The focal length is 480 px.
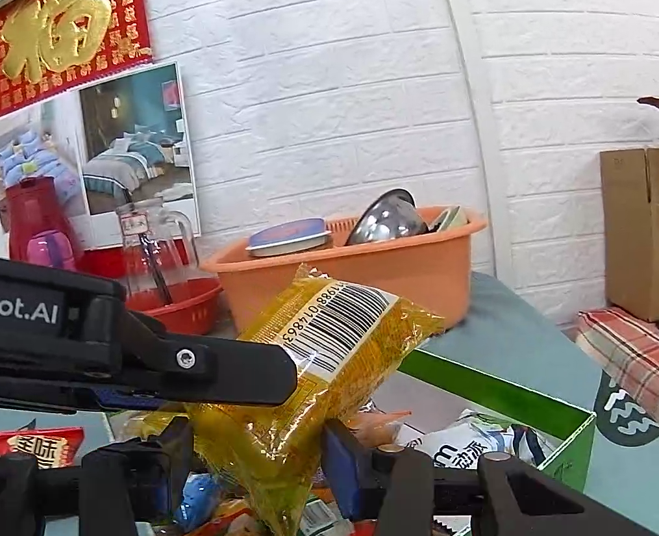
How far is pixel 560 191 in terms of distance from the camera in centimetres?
72.5

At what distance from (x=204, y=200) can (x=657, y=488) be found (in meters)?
0.70

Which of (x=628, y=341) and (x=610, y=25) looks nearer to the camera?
(x=628, y=341)

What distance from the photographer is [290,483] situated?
0.13 m

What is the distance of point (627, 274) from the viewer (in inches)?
26.38

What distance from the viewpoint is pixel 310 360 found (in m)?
0.14

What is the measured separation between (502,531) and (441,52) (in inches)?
29.27

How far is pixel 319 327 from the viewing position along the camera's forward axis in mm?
150

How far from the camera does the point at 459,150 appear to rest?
2.362 feet

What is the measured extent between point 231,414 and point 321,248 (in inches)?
17.93

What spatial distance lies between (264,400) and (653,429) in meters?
0.31

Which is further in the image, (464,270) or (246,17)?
(246,17)

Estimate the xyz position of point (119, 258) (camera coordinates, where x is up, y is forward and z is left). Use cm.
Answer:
(2.0, 74.5, 34.4)

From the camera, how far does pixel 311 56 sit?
696mm

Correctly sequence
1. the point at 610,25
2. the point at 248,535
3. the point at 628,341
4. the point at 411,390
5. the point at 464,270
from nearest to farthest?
the point at 248,535 < the point at 411,390 < the point at 464,270 < the point at 628,341 < the point at 610,25

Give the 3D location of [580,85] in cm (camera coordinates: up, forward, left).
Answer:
(30.4, 68.4, -42.1)

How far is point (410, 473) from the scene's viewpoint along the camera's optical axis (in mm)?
84

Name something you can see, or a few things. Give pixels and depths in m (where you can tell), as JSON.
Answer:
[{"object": "box", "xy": [502, 386], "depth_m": 0.265}, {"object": "red flask", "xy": [37, 224]}, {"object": "barcode", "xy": [308, 366]}]
